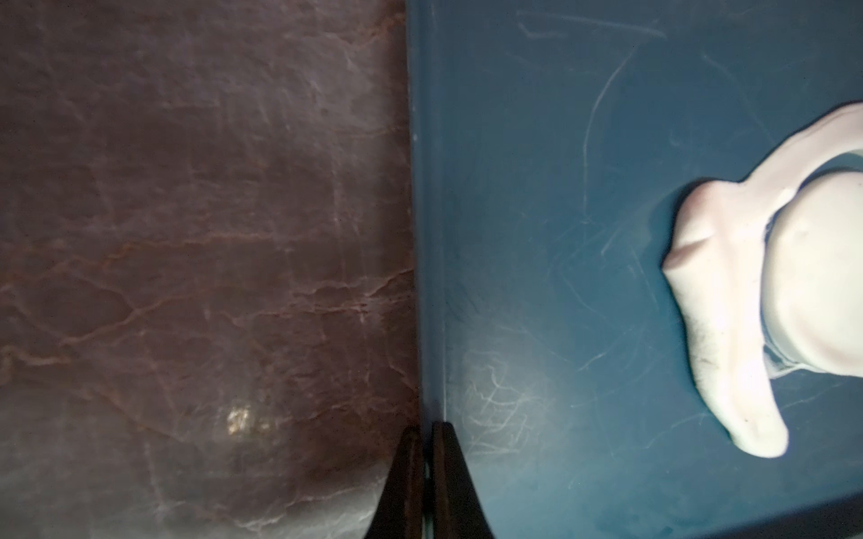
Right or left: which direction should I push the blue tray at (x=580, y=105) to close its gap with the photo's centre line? left
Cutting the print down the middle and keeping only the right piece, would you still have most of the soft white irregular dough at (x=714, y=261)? yes
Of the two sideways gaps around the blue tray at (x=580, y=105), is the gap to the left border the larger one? yes
